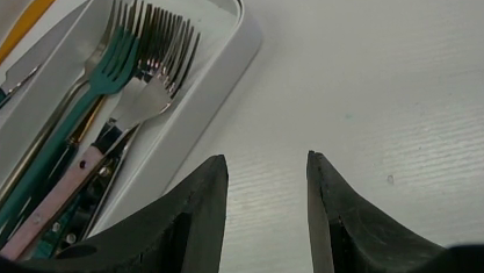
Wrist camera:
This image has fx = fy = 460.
Estimate the distance between the fingertips and the teal fork at x=115, y=67.
Answer: 7.9 in
